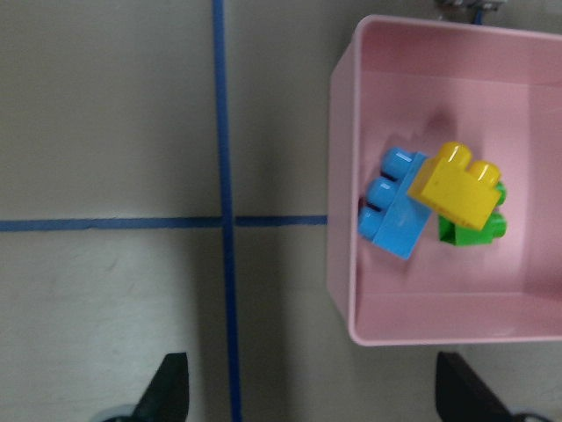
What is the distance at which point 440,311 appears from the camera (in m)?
0.37

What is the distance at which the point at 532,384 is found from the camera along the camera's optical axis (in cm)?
45.1

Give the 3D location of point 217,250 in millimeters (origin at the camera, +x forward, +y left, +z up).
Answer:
(388, 63, -36)

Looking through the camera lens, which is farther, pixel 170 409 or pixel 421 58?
pixel 421 58

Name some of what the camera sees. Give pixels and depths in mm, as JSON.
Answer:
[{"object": "box", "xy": [342, 177], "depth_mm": 331}]

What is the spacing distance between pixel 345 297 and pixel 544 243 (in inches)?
10.19

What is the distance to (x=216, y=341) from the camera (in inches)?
15.59

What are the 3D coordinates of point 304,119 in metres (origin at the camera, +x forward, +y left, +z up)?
(0.387, -0.020, 0.089)

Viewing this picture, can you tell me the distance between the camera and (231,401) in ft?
1.32

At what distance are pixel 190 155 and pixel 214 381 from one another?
220mm

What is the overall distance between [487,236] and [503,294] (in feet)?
0.29

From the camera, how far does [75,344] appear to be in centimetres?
37.8

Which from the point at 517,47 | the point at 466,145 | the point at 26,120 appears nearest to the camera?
the point at 517,47

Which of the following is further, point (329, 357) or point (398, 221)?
point (329, 357)

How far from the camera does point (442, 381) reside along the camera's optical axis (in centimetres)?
14.1

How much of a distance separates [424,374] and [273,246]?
0.703 ft

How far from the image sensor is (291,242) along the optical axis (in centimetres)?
39.7

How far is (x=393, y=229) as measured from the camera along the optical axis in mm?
370
